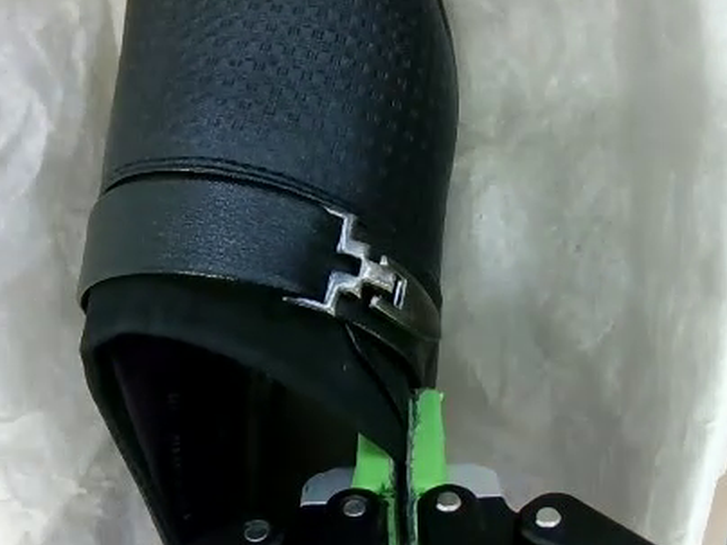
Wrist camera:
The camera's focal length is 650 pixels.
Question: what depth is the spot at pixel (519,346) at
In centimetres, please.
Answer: 25.5 cm

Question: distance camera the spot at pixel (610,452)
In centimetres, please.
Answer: 22.1 cm

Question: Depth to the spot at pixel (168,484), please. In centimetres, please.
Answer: 13.4 cm

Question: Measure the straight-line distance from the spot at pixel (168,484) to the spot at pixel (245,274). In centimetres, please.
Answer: 5.6 cm

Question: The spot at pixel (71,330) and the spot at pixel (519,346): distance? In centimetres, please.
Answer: 16.8 cm

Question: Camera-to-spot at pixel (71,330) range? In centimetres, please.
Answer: 19.9 cm

